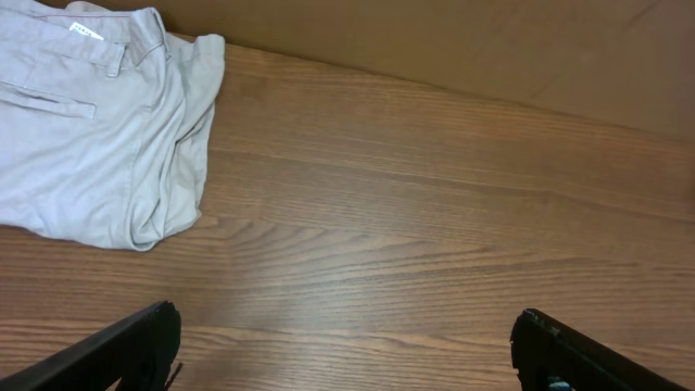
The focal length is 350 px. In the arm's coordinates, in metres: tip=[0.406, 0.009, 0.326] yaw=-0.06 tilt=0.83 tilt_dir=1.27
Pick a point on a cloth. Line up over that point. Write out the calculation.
Cloth: pixel (106, 99)
Where the gripper would land: (272, 322)
Gap right in the picture ≈ -0.207 m
Gap up in the picture ≈ 0.235 m
Picture right, in the arm's axes = (cos(yaw), sin(yaw)) = (cos(-0.06), sin(-0.06)) = (0.998, -0.060)
Picture up, in the arm's axes = (-sin(yaw), cos(yaw)) = (0.060, 0.998)
Move = gap right * picture right + gap up * picture up = -0.207 * (0.998, -0.060) + 0.235 * (0.060, 0.998) = (-0.192, 0.247) m
Target = tip + move = (0.406, 0.009) + (-0.192, 0.247) = (0.214, 0.256) m
Distance to move = sqrt((-0.192)^2 + 0.247^2) = 0.313 m
Already lined up (within 0.02 m)? 0.313 >= 0.02, so no
